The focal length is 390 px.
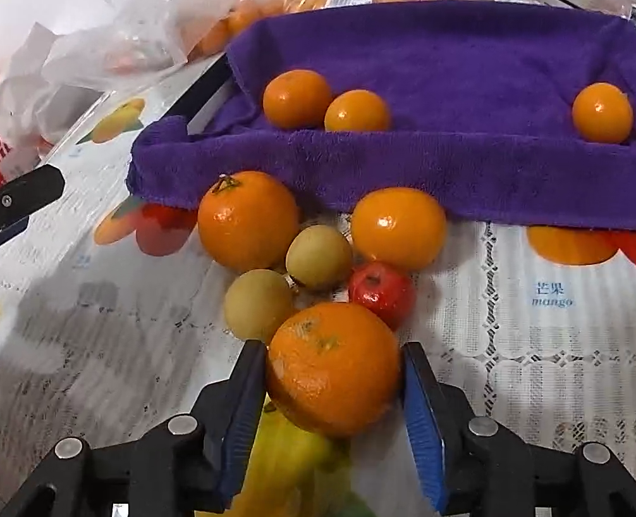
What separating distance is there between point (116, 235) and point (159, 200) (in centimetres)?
3.8

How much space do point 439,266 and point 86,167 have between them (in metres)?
0.299

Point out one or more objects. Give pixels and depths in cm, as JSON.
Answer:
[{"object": "large orange", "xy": [334, 367], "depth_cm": 9.7}, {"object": "purple towel", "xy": [452, 177], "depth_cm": 14.4}, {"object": "small red fruit", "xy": [383, 292], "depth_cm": 12.6}]

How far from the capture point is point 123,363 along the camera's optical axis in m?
0.153

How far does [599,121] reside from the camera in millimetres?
147

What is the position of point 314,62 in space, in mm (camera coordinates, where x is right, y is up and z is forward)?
(-4, 158, 285)

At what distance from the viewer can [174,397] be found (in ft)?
0.450

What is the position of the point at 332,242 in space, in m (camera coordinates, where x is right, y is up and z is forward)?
(0.005, 0.006, 0.143)

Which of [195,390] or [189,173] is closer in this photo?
[195,390]

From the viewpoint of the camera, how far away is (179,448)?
0.066 m

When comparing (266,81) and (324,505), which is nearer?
(324,505)

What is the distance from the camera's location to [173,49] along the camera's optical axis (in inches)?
13.19

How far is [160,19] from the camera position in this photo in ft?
0.953

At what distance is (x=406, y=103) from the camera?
21.7 centimetres

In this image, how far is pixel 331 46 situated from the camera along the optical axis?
0.953 ft

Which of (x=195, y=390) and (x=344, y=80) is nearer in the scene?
(x=195, y=390)

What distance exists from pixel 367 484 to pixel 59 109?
60.7 centimetres

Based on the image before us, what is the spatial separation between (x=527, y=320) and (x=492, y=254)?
0.032 metres
